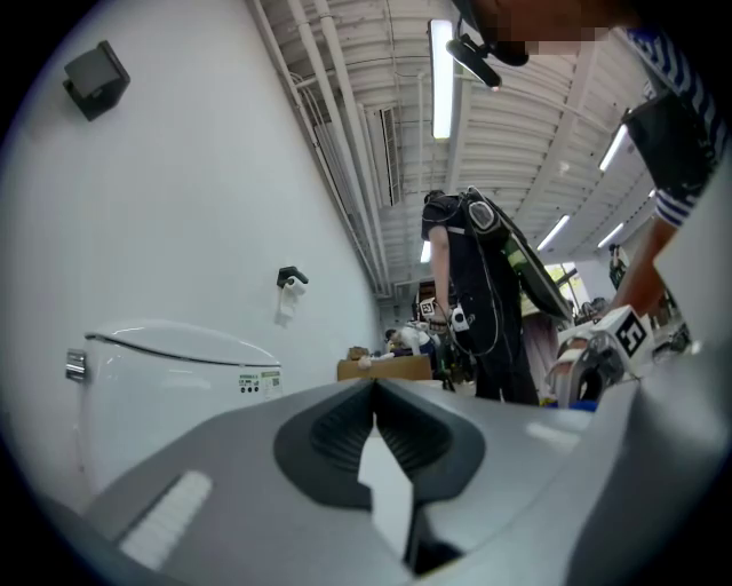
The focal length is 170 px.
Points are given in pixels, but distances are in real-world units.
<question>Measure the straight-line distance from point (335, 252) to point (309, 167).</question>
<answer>0.91 m</answer>
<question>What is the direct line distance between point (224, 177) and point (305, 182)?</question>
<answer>0.91 m</answer>
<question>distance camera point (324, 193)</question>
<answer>1.74 m</answer>
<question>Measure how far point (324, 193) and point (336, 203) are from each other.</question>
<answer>0.33 m</answer>
